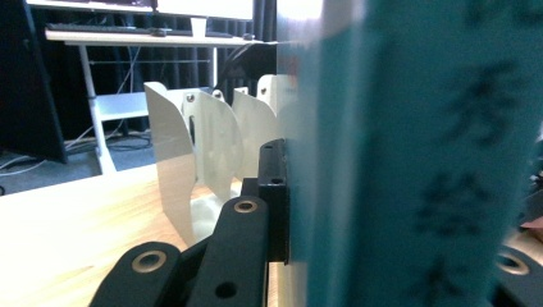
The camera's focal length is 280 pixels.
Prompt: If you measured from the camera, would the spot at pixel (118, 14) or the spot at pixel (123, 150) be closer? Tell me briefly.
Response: The spot at pixel (118, 14) is nearer.

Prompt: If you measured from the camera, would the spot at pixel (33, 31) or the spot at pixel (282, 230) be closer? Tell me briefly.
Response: The spot at pixel (282, 230) is nearer.

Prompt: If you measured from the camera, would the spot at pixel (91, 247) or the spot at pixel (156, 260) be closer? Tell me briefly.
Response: The spot at pixel (156, 260) is nearer.

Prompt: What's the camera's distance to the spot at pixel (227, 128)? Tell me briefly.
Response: The depth is 0.323 m.

